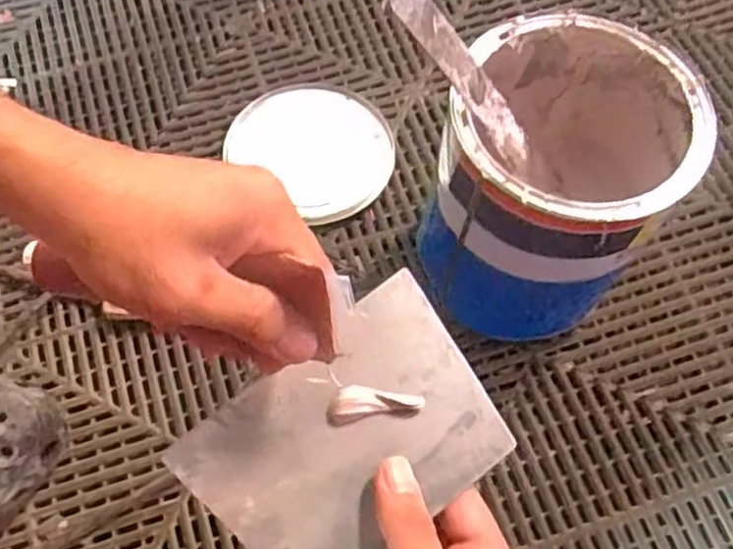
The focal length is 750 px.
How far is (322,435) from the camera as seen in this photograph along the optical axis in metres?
0.34

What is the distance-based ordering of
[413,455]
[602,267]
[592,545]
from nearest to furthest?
1. [413,455]
2. [602,267]
3. [592,545]

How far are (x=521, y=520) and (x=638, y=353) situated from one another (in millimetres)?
165

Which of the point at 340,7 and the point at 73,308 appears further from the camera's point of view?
the point at 340,7

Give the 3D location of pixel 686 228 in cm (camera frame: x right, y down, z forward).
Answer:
(27.1, -3.9, 65.4)

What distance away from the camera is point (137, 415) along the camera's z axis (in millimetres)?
592

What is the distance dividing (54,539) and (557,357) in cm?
41.6

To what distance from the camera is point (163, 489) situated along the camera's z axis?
0.57 meters

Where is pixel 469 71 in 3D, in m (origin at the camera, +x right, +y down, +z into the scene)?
(0.062, -0.124, 0.458)

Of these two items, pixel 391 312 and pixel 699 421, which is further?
pixel 699 421

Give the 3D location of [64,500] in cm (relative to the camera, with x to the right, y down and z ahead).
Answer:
(-23.2, 17.4, 56.5)

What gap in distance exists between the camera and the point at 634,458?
58.3cm

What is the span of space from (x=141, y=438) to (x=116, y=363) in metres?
0.07

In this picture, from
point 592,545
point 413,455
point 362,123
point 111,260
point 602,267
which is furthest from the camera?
point 362,123

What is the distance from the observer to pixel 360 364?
0.35 m

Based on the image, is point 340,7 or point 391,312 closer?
point 391,312

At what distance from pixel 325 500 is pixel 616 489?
1.061 feet

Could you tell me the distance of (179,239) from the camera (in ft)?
0.89

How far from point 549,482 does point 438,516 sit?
280mm

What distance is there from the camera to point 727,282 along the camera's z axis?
0.64 metres

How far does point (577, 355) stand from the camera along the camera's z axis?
24.30 inches

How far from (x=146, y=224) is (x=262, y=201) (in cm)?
4.4

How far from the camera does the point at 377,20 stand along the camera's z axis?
2.483 ft
